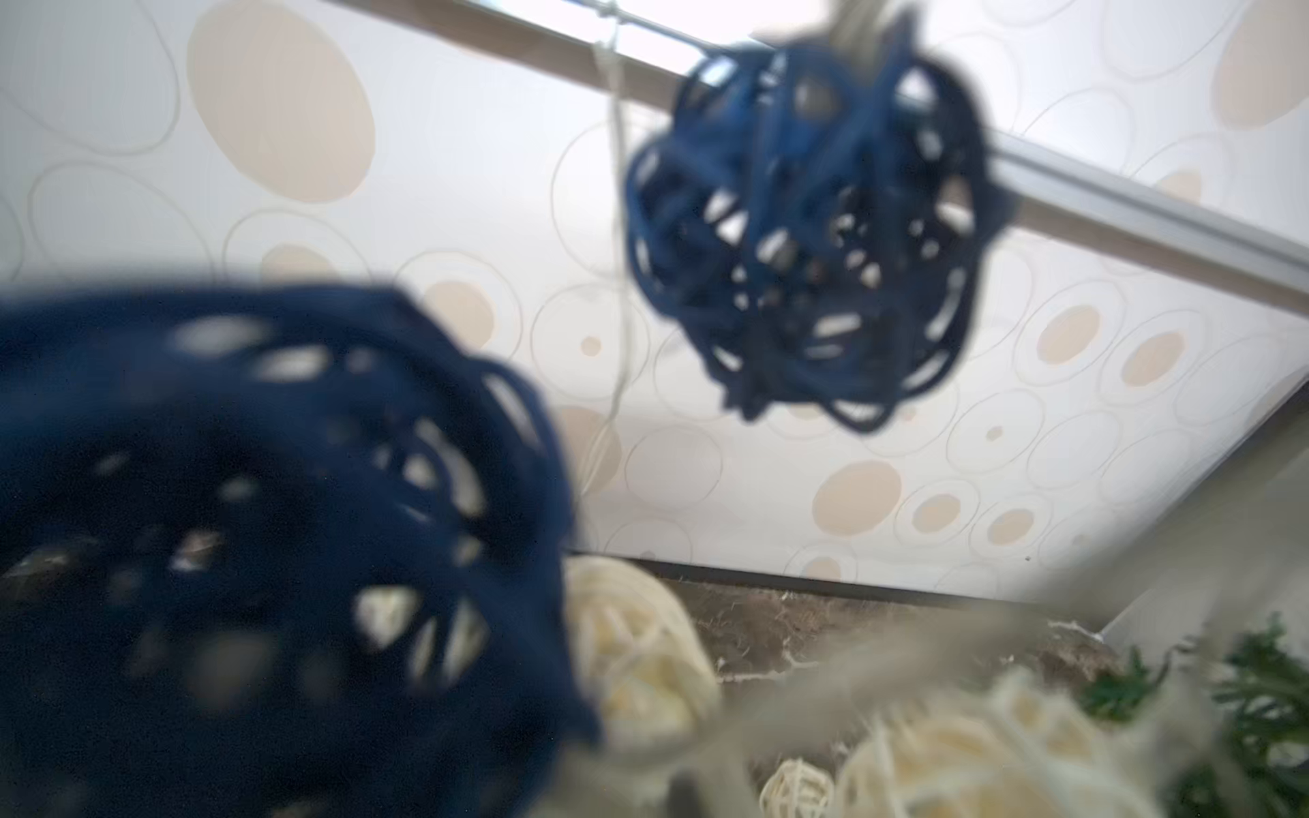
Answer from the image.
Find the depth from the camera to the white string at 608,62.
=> 29.9 centimetres.
